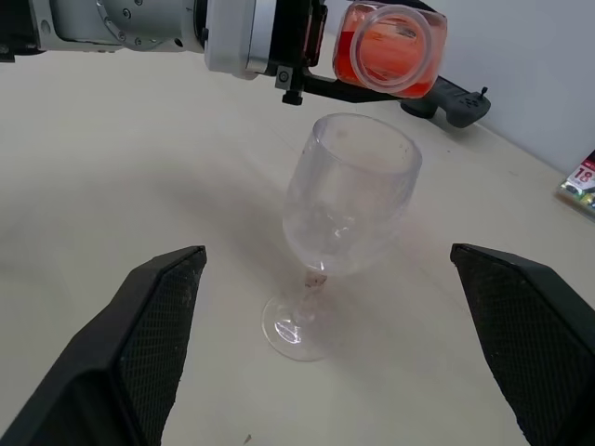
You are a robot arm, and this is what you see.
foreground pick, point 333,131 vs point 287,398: point 333,131
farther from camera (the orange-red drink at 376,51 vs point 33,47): point 33,47
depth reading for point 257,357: 27.4cm
